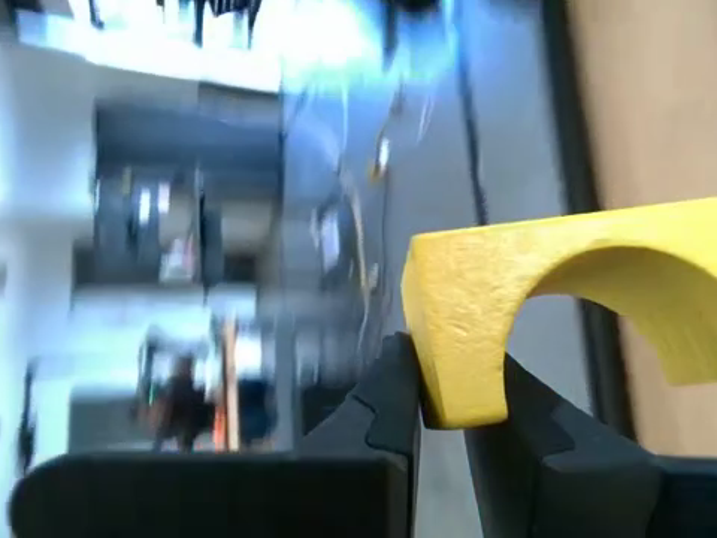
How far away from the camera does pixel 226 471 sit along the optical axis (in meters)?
0.04

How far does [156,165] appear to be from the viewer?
3.21 metres

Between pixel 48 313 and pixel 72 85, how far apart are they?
143.8 cm

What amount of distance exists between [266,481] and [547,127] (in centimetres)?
40.1

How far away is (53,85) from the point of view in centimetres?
317.4

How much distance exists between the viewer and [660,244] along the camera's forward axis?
0.07m

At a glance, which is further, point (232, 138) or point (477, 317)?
point (232, 138)

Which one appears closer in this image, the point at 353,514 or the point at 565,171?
the point at 353,514

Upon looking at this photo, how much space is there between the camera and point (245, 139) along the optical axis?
3.35 meters

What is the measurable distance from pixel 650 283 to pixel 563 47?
0.34 metres

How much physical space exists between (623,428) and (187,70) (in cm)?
358.1

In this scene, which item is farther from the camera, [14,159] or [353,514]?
[14,159]

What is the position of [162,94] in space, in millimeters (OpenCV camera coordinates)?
(-1288, -1148, 3304)

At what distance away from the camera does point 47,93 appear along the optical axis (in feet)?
10.37

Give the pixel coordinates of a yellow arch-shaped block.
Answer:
(604, 299)

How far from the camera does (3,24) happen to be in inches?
124.28

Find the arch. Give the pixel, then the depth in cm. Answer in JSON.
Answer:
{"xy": [457, 392], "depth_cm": 7.1}

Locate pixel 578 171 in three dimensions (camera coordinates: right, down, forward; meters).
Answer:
(0.163, -0.073, 0.346)

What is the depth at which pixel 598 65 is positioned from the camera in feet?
1.11
